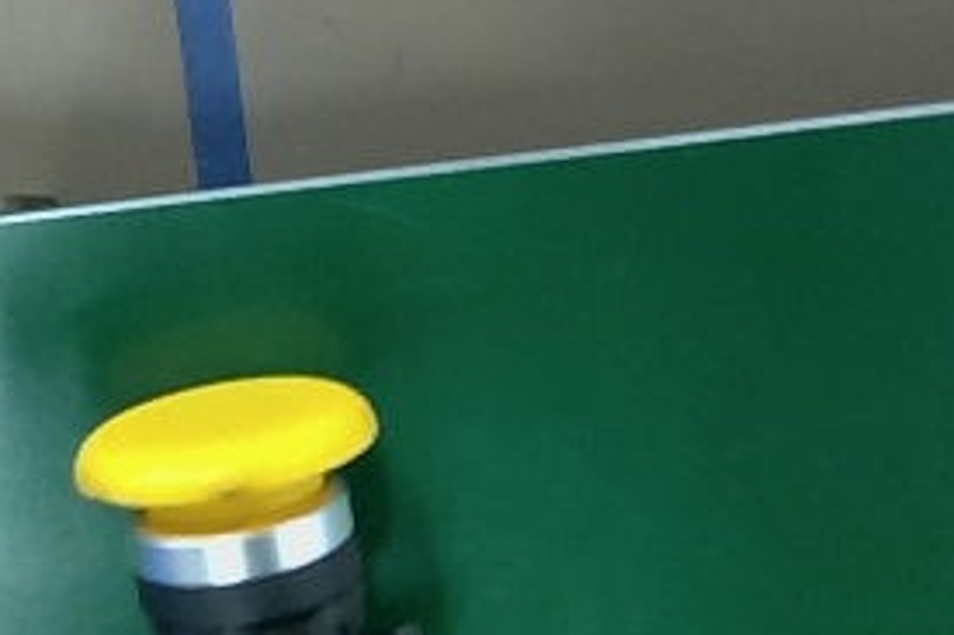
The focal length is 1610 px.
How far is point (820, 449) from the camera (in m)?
0.226
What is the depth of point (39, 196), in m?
0.295
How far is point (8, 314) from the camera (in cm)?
22.4
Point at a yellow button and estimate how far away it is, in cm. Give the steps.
Position in the image: (223, 456)
Endpoints: (77, 486), (376, 426)
Size in pixels = √((376 − 77)² + (486 − 426)²) = 305 px
Physical size ≈ 4.1 cm
Depth = focal length × physical size ÷ size in pixels = 1610 × 4.1 ÷ 305 = 21.6 cm
